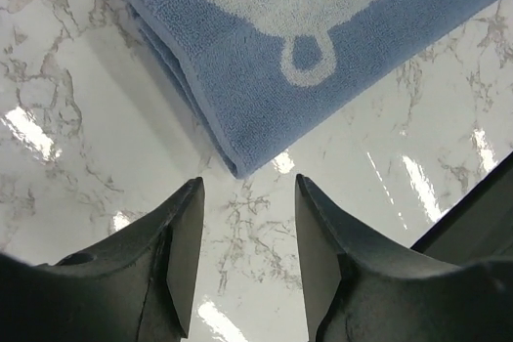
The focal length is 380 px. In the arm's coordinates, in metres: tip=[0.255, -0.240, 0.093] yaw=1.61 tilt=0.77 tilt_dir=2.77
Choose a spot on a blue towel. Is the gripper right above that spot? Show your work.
Blue towel: at (279, 18)
Where the gripper would land: (197, 146)
Error right in the picture ~ 0.044 m
Error up in the picture ~ 0.072 m
Picture right, in the arm's axes = (cos(yaw), sin(yaw)) = (cos(1.61), sin(1.61)) = (-0.039, 0.999)
Picture up, in the arm's axes = (-sin(yaw), cos(yaw)) = (-0.999, -0.039)
Move = error right * picture right + error up * picture up = 0.044 * (-0.039, 0.999) + 0.072 * (-0.999, -0.039) = (-0.074, 0.041) m
Goal = tip + move = (0.255, -0.240) + (-0.074, 0.041) = (0.181, -0.199) m
Distance to move = sqrt((-0.074)**2 + 0.041**2) = 0.085 m
Lined up (within 0.02 m)? 0.085 >= 0.02, so no
